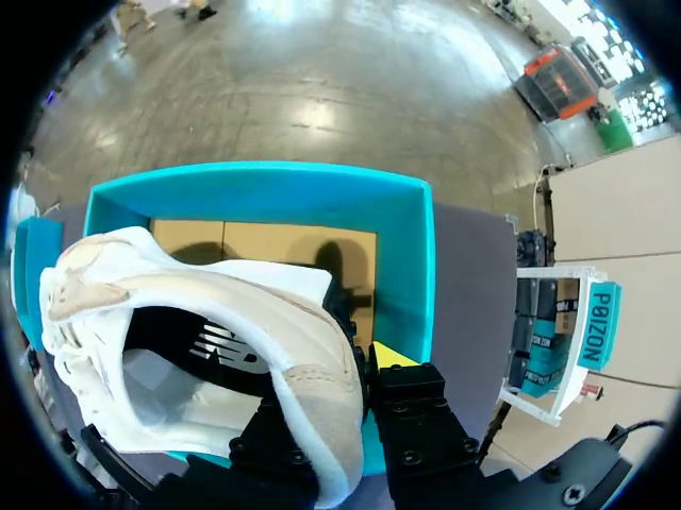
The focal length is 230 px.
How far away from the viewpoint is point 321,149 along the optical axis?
1107mm

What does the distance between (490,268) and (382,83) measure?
1565mm

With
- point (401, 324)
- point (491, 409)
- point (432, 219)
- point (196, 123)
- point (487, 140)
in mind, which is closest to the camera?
point (432, 219)

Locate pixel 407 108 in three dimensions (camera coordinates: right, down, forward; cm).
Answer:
(35.3, -105.2, 125.8)

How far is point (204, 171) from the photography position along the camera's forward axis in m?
0.139

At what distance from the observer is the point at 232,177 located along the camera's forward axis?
0.156 m

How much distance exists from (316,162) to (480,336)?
1.092m

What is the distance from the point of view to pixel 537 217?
60.43 inches

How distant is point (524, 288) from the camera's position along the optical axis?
104.3cm

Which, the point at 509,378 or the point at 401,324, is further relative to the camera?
the point at 509,378

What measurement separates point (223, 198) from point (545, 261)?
1.591 m

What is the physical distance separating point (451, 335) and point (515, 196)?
5.729ft

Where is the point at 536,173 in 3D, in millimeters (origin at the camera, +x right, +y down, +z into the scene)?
(1845, -894, 1595)

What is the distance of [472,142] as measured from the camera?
4.514 feet

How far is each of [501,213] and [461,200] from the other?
42.1cm

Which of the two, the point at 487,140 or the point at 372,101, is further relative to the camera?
the point at 487,140

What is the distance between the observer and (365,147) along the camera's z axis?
45.86 inches

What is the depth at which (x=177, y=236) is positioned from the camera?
0.244 metres

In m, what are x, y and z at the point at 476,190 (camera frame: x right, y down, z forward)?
(0.833, -0.489, 1.338)

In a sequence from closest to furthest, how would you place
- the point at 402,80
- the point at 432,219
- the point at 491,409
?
1. the point at 432,219
2. the point at 491,409
3. the point at 402,80

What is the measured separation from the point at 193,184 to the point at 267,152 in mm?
1076

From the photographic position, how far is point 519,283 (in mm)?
1082

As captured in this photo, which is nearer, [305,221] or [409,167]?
[305,221]
